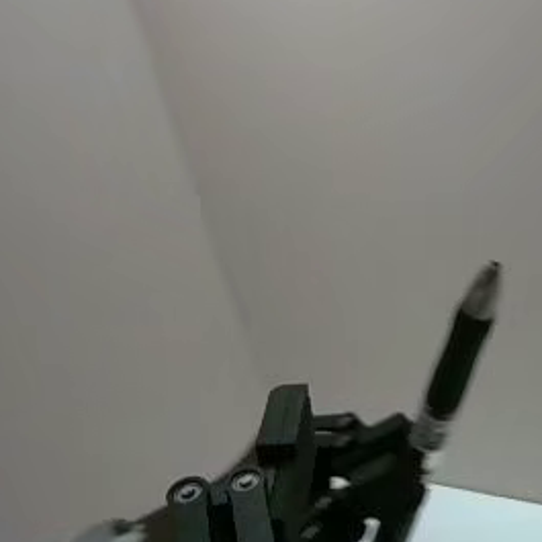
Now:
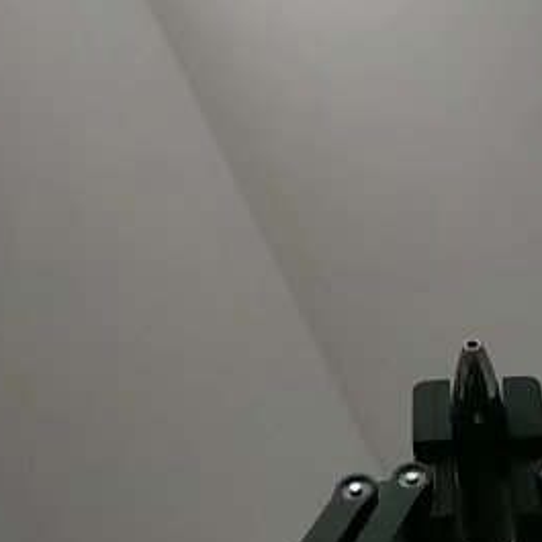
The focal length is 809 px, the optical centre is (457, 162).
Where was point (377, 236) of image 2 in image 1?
[198, 117]
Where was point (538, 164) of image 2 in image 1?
[374, 80]
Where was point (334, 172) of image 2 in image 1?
[165, 47]
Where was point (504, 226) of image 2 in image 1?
[329, 130]
